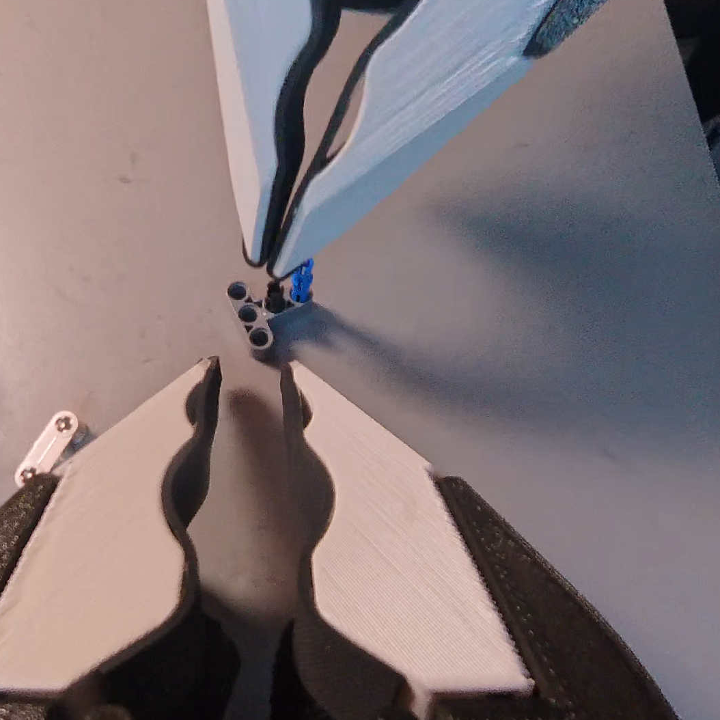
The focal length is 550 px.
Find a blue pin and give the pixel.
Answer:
[302, 281]

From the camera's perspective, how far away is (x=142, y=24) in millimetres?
202

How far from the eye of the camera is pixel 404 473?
3.89 inches

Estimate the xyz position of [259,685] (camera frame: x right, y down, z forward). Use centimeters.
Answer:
(-2.6, 8.1, 12.5)

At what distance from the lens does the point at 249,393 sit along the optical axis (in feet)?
0.51

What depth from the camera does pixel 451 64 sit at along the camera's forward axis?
104mm

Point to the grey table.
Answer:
[29, 55]

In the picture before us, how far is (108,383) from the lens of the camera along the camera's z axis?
0.15m

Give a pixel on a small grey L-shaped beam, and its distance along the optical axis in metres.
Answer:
(253, 316), 0.161 metres

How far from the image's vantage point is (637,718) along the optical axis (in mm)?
63

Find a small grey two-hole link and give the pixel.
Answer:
(47,442)

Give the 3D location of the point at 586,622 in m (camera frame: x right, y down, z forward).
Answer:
(0.028, 0.035, 0.074)

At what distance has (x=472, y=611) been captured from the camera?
73 millimetres

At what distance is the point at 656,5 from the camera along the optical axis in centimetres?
24.0
